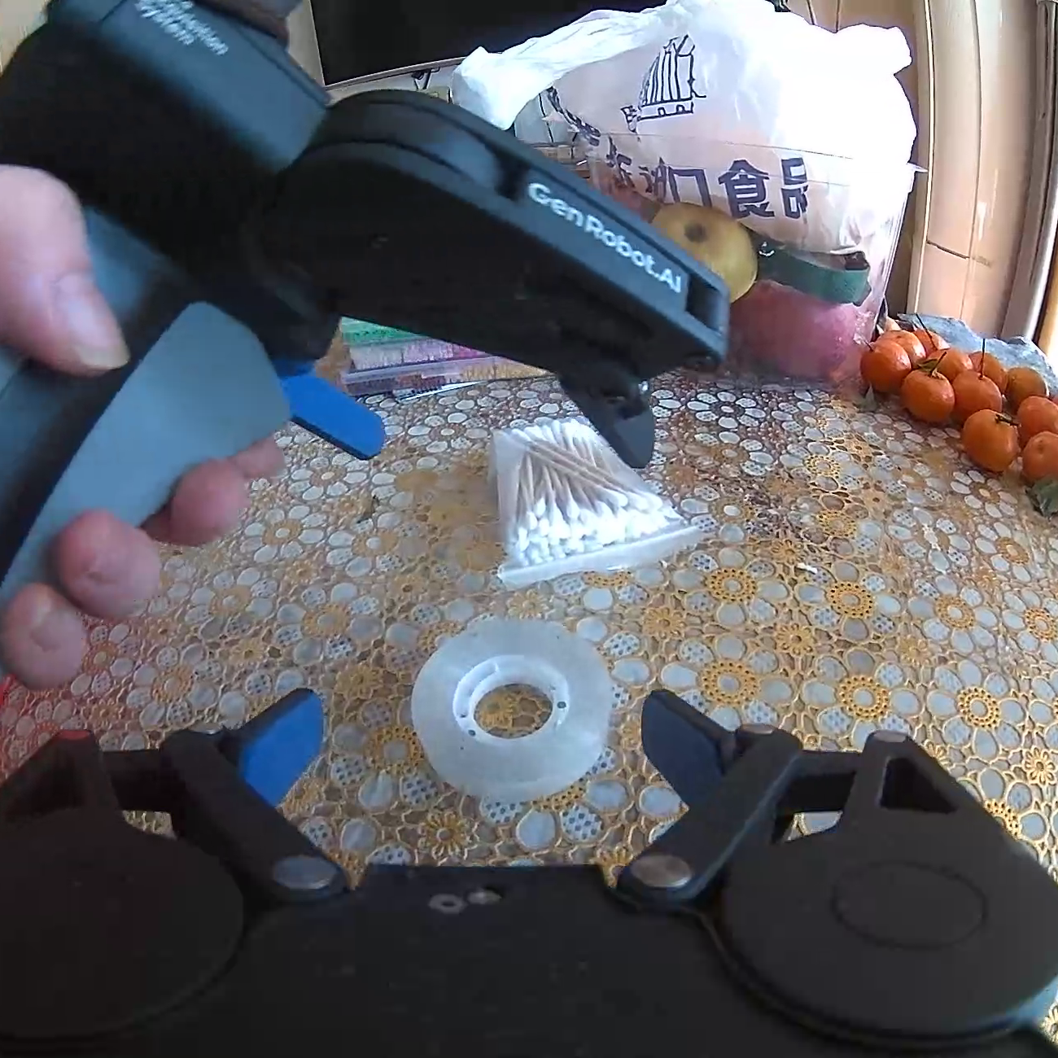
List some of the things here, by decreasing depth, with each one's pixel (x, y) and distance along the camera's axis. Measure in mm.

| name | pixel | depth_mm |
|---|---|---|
| yellow apple | [710, 236] | 282 |
| white plastic bag | [801, 132] | 213 |
| clear tape roll | [548, 657] | 188 |

